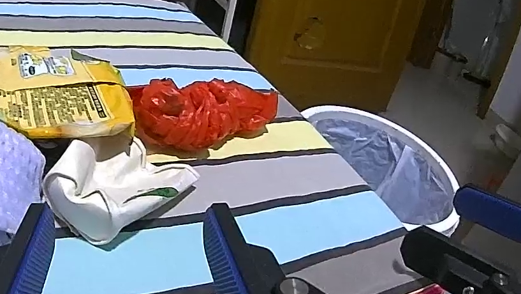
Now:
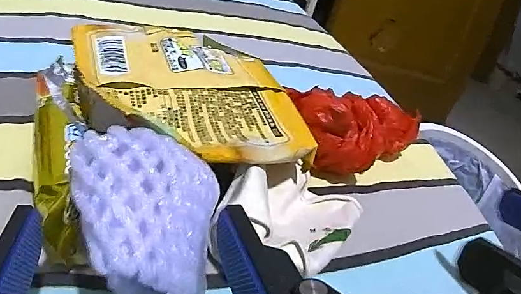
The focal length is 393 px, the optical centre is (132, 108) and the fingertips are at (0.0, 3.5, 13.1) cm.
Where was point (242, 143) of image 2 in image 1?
[68, 124]
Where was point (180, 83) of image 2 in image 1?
[26, 85]
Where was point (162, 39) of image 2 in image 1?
[20, 54]
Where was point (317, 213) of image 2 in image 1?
[152, 179]
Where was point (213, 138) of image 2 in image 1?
[47, 122]
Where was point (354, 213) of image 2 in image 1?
[187, 177]
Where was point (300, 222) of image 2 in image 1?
[133, 186]
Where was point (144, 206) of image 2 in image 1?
out of view
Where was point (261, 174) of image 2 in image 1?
[82, 145]
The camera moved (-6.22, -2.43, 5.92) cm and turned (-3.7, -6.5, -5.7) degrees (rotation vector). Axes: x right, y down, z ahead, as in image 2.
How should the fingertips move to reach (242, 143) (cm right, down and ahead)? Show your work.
Match in image 1: (68, 124)
Lens distortion: small
Without the rotation = (68, 124) rotated by (3.7, 6.5, 5.7) degrees = (113, 94)
Shift in x = 113 − 242 = -129 px
Pixels from centre = 113 − 132 = -19 px
Depth = (focal length × move right − pixels from centre × move ahead) / shift = (393 × (-6.22) − (-19) × 5.92) / (-129) = (-2444.46 − (-112.48)) / (-129) = -2331.98 / (-129) = 18.1 cm
Right of the camera = (x − centre x) × depth / focal length = (242 − 132) × 18.1 / 393 = 5.1 cm
Down from the camera = (y − centre y) × depth / focal length = (143 − 108) × 18.1 / 393 = 1.6 cm
Offset = (right, down, depth) − fingertips = (5.1, 1.6, 18.1) − (0.0, 3.5, 13.1) = (5.1, -1.9, 5.0) cm
Between the fingers? no
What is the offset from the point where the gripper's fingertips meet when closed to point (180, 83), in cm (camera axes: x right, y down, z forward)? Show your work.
Match in image 1: (26, 85)
Lens distortion: small
Without the rotation = (26, 85) rotated by (3.7, 6.5, 5.7) degrees = (76, 52)
Shift in x = 76 − 180 = -104 px
Pixels from centre = 76 − 132 = -56 px
Depth = (focal length × move right − pixels from centre × move ahead) / shift = (393 × (-6.22) − (-56) × 5.92) / (-104) = (-2444.46 − (-331.52)) / (-104) = -2112.94 / (-104) = 20.3 cm
Right of the camera = (x − centre x) × depth / focal length = (180 − 132) × 20.3 / 393 = 2.5 cm
Down from the camera = (y − centre y) × depth / focal length = (83 − 108) × 20.3 / 393 = -1.3 cm
Offset = (right, down, depth) − fingertips = (2.5, -1.3, 20.3) − (0.0, 3.5, 13.1) = (2.5, -4.8, 7.2) cm
Between the fingers? no
